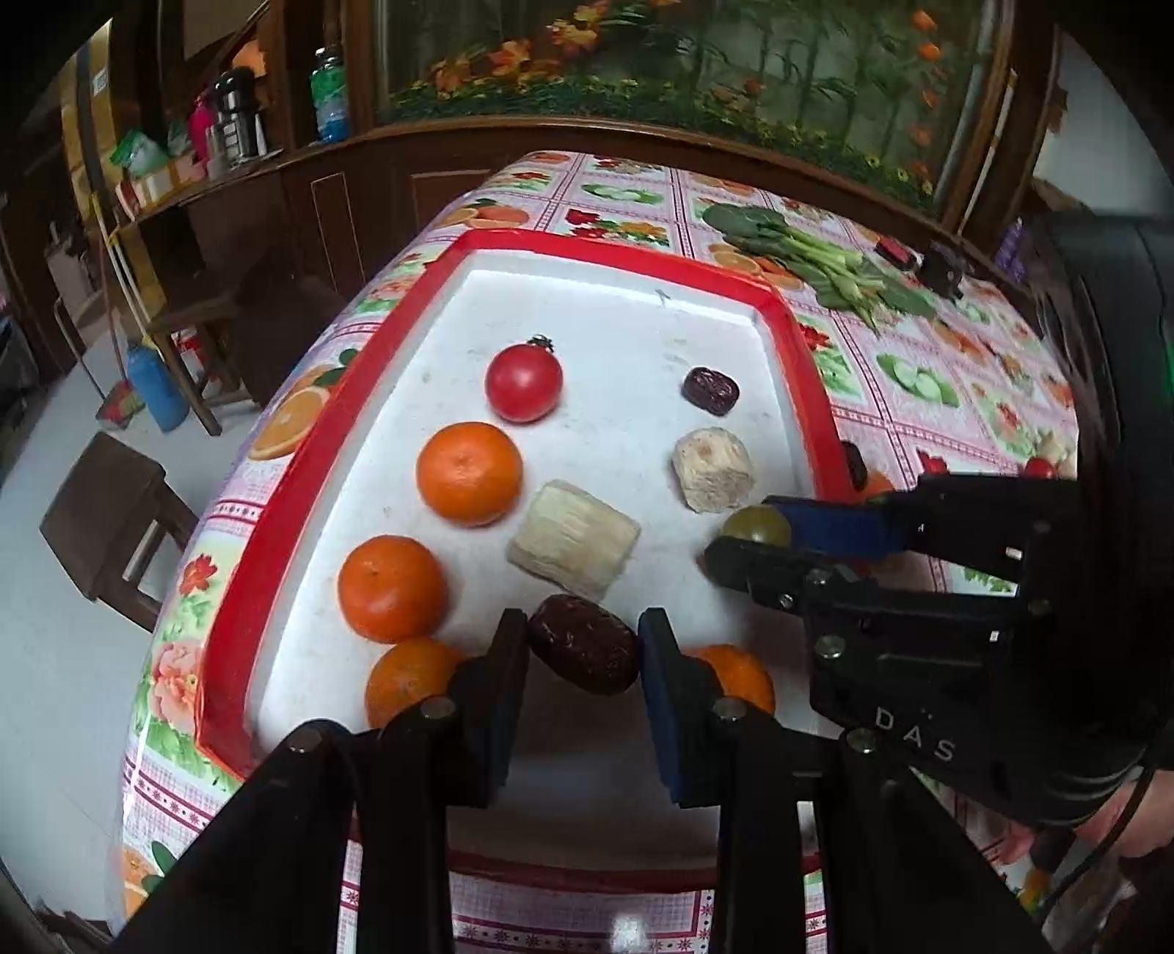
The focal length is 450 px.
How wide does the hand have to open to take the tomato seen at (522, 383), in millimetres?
33 millimetres
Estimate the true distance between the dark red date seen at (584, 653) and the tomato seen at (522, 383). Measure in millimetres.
108 millimetres
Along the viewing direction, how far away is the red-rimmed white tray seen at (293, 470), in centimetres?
13.3 centimetres
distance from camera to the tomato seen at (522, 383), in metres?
0.170 metres
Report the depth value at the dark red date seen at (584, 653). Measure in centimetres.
10.5 centimetres
